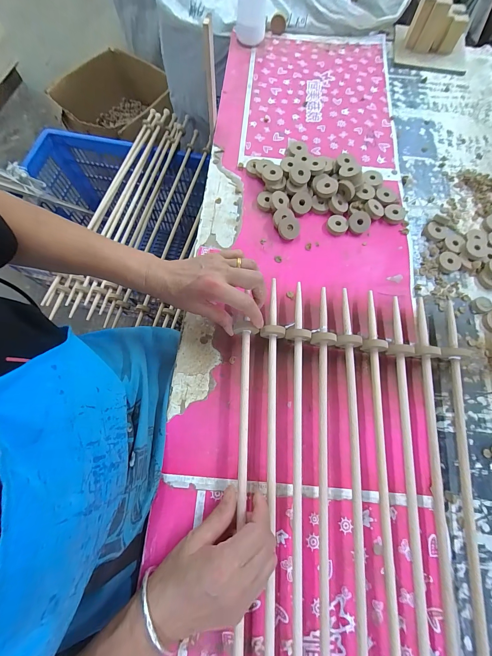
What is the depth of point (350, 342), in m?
0.362
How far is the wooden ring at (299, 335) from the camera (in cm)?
36.8
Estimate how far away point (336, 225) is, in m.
0.438
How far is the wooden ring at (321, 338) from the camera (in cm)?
36.8
